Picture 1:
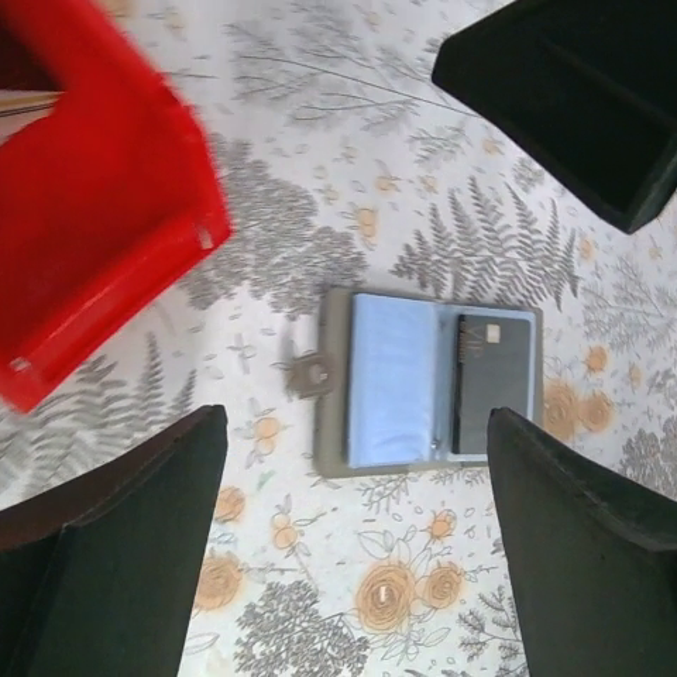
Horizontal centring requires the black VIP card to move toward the left.
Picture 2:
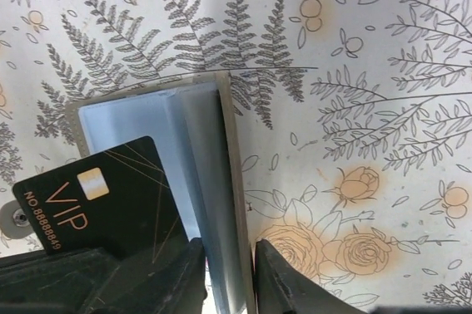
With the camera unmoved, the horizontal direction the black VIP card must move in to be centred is right.
